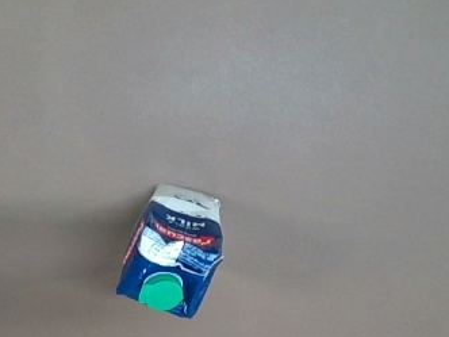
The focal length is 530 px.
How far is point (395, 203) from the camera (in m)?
0.61
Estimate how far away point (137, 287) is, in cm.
41.9
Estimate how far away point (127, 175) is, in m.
0.60
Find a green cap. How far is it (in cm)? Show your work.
Position in the image: (162, 287)
Edge pixels: (142, 286), (183, 296)
Span in pixels = √((183 - 142)² + (296 - 286)²) = 42 px
Actual span ≈ 3.3 cm
Distance = focal length · actual span / span in pixels = 530 · 3.3 / 42 = 41.6 cm
